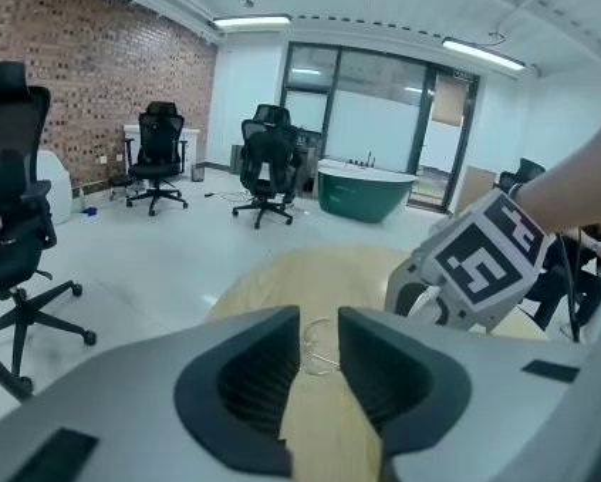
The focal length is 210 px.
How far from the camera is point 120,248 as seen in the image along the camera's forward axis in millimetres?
1960

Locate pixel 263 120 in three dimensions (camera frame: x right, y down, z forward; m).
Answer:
(-0.448, -1.367, 2.206)

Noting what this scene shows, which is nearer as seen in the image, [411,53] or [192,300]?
[192,300]

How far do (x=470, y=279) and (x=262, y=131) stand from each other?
2537mm

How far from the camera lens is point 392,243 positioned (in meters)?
3.03

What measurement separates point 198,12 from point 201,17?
0.58m

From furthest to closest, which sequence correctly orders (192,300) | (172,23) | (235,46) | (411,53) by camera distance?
(235,46) → (411,53) → (172,23) → (192,300)

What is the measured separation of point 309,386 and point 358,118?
5275 mm

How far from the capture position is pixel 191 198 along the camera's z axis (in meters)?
3.42

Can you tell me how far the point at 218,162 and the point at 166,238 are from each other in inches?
147.91

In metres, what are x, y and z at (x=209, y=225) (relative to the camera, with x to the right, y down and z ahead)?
(-1.189, -0.177, 2.741)

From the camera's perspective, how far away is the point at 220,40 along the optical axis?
3.77 m

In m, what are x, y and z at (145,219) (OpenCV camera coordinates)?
(-2.045, -0.203, 2.552)

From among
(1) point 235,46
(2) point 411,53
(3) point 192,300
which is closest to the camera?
(3) point 192,300

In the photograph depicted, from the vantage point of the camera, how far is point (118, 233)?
216.3 cm

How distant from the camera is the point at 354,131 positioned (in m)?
4.55

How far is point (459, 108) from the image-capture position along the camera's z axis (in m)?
3.62

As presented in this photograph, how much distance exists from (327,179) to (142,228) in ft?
9.38

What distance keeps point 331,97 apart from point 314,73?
758mm

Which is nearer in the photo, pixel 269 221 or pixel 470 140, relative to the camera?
pixel 269 221

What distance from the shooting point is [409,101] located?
153.84 inches

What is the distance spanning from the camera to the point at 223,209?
3244 millimetres

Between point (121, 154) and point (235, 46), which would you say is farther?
point (235, 46)
